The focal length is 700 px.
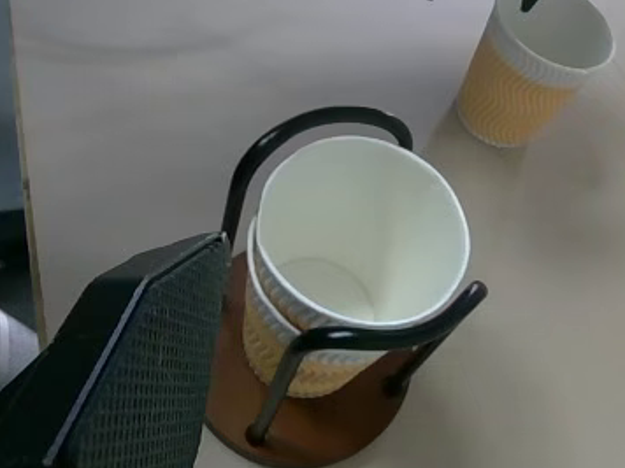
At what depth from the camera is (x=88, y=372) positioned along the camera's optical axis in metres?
0.07

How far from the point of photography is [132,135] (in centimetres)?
36.7

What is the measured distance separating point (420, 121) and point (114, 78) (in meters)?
0.17

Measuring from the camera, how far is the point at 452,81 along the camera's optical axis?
0.43 m

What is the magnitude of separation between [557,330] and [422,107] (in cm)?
15.3

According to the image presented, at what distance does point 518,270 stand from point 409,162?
5.85 inches

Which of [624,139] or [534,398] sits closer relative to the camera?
[534,398]

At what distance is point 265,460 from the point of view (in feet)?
0.98

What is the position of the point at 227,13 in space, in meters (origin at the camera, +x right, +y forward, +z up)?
(-0.051, 0.419, 0.134)

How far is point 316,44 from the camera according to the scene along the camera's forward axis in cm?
42.4

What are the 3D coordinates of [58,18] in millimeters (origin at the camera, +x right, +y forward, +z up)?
(-138, 389, 119)

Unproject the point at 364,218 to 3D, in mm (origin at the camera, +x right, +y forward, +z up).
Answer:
(23, 296, 7)

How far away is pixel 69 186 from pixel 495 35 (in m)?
0.23

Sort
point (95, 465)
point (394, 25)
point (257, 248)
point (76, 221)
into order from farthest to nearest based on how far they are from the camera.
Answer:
point (394, 25)
point (76, 221)
point (257, 248)
point (95, 465)

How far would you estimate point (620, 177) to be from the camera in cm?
43.1

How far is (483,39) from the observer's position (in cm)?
36.9

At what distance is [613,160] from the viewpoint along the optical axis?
438 mm

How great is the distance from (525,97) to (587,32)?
5.2cm

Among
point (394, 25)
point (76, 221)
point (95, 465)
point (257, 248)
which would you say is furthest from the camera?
point (394, 25)

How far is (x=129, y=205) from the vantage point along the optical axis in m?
0.35

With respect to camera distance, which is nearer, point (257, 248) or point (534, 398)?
point (257, 248)

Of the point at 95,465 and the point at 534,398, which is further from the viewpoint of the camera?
the point at 534,398

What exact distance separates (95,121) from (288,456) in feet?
0.63
